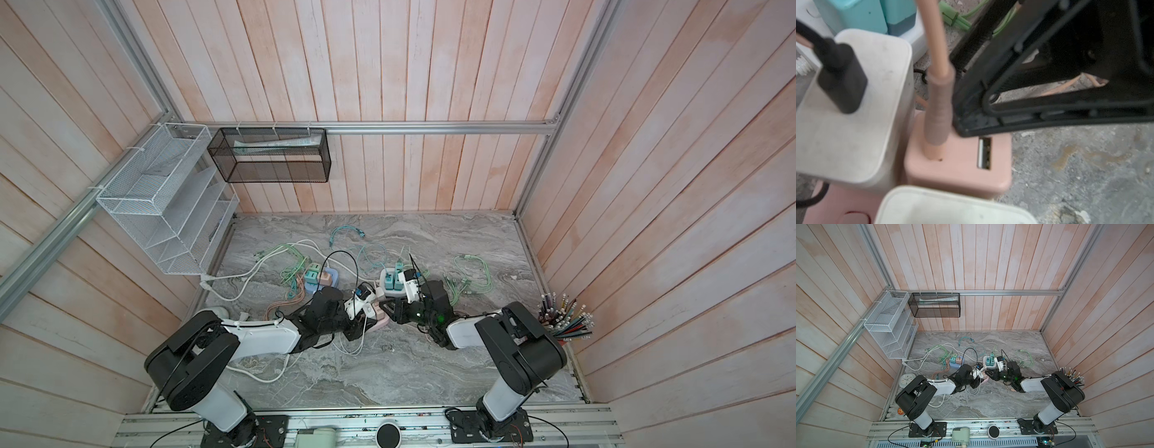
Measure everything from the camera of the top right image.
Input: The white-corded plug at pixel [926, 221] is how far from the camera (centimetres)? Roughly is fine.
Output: about 6 cm
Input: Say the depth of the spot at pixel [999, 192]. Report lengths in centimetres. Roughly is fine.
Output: about 7 cm
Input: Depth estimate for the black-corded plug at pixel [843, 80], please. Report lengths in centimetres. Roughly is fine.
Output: about 5 cm
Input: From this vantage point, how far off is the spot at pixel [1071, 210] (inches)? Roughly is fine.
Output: about 6 in
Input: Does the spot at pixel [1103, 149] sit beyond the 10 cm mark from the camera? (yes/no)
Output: yes
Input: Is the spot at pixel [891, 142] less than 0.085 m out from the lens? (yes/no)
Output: yes
